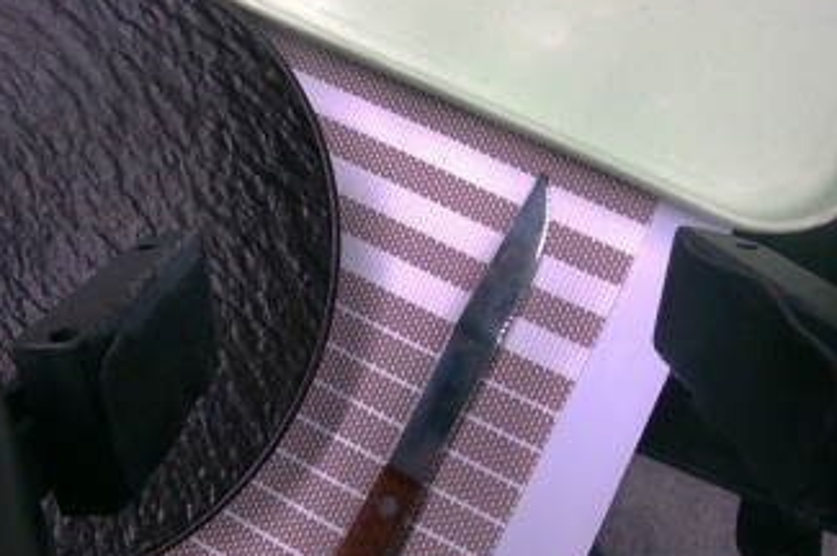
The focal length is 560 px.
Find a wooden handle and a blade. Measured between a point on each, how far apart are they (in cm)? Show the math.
Wooden handle: pixel (395, 490), depth ≈ 17.2 cm
Blade: pixel (485, 317), depth ≈ 17.9 cm
Gap across the image ≈ 6.0 cm
Depth gap = 17.9 - 17.2 = 0.7 cm
Straight-line distance = sqrt(gap across the image^2 + depth gap^2) = sqrt(6.0^2 + 0.7^2) = 6.0 cm
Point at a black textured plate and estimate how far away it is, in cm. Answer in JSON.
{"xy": [83, 119], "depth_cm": 19.1}
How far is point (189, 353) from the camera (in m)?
0.090
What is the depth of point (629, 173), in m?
0.178
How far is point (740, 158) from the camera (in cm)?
17.9
